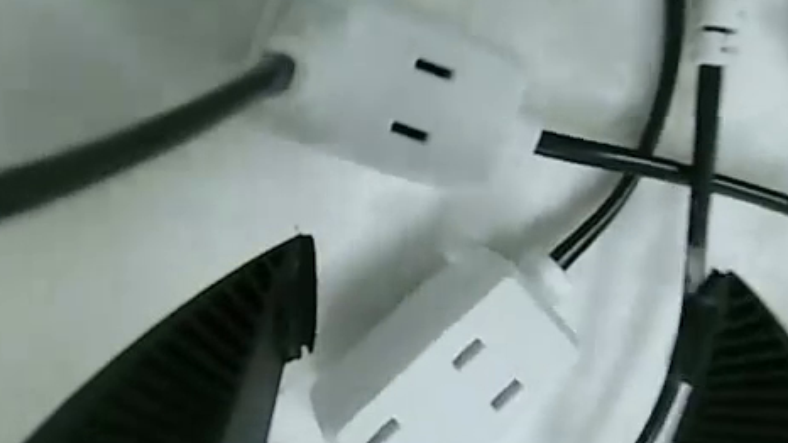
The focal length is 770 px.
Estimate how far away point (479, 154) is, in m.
0.15
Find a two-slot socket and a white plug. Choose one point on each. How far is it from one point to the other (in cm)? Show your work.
Two-slot socket: pixel (423, 65), depth ≈ 14.6 cm
White plug: pixel (476, 352), depth ≈ 14.4 cm
Difference across the image ≈ 5.5 cm
Depth difference = 14.6 − 14.4 = 0.2 cm
Straight-line distance = √(difference across the image² + depth difference²) = √(5.5² + 0.2²) = 5.5 cm
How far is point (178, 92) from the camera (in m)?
0.15
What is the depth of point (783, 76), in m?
0.16
